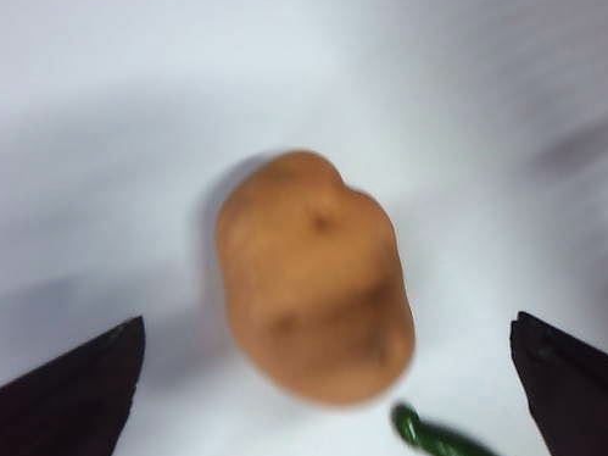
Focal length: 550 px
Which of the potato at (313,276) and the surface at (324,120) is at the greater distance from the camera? the surface at (324,120)
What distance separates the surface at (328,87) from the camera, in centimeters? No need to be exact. 26 centimeters
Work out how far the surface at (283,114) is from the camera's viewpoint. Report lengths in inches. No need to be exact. 10 inches
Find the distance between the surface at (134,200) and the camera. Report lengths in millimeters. 234 millimeters
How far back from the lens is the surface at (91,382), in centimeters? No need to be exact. 11 centimeters
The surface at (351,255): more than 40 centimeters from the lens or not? no
